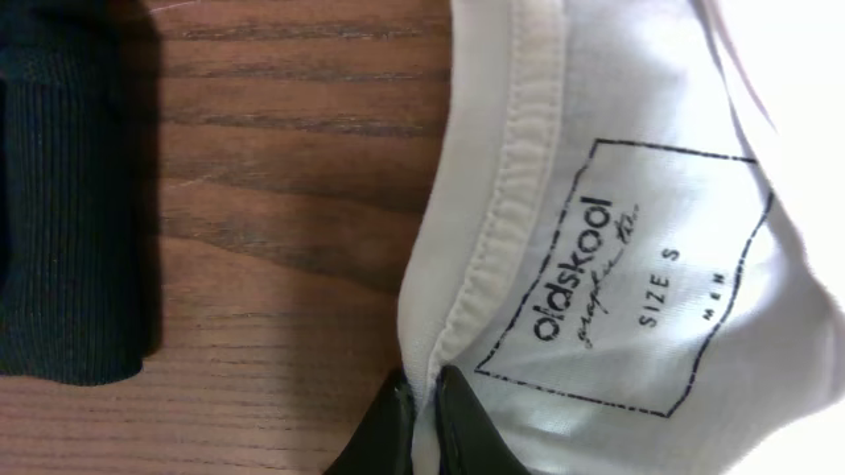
gripper-frame vertical shift to the creased T-shirt at 621,292: up: 2.2cm
the creased T-shirt at 621,292 camera range: 9.0cm
fingertip-to-creased T-shirt at 621,292 lateral offset: right: 4.2cm
